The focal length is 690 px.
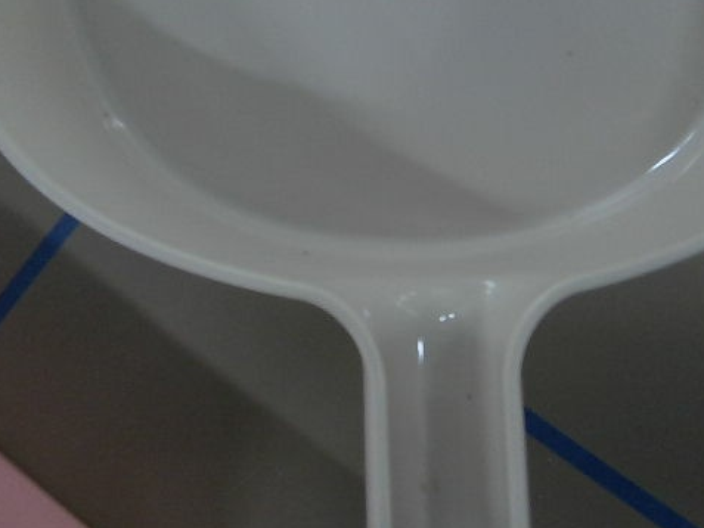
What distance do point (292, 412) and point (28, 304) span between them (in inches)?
5.85

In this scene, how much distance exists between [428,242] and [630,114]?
2.62 inches

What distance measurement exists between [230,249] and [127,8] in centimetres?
8.6

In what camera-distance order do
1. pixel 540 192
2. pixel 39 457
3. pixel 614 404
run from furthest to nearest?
pixel 39 457, pixel 614 404, pixel 540 192

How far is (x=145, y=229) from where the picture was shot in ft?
0.48

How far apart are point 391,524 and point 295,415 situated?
0.710 ft

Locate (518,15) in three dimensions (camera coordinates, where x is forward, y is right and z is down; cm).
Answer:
(18.8, 4.6, -6.9)

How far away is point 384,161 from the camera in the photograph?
0.611 ft

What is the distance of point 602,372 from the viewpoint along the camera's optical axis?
0.33 meters

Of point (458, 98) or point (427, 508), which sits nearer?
point (427, 508)

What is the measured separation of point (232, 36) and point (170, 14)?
0.02 m

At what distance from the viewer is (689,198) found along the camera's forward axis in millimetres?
160

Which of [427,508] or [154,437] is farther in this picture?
[154,437]

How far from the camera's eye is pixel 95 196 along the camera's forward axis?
0.497ft

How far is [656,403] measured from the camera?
0.32 metres

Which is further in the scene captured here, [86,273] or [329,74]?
[86,273]

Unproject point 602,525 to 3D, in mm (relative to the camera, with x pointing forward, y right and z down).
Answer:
(318, 119, 124)

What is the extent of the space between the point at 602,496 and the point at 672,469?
0.04m

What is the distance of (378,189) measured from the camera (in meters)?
0.18

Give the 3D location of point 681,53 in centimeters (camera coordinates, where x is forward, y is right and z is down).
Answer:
(18.4, 9.1, -5.8)

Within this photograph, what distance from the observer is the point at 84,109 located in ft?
0.60

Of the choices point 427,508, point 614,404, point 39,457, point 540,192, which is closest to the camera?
point 427,508

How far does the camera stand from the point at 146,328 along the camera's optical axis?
35.6 cm
